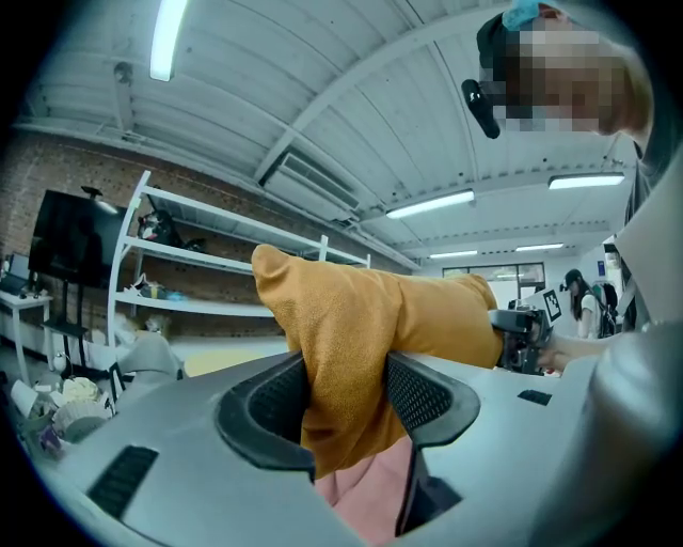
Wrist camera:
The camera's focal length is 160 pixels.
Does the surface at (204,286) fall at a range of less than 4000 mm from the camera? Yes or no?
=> yes
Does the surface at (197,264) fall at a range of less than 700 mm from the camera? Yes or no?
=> no
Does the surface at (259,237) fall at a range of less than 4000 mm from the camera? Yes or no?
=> yes
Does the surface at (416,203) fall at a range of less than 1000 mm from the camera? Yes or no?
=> no
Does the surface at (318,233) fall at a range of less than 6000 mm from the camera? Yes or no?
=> yes
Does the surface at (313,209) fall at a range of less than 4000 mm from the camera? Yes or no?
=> yes
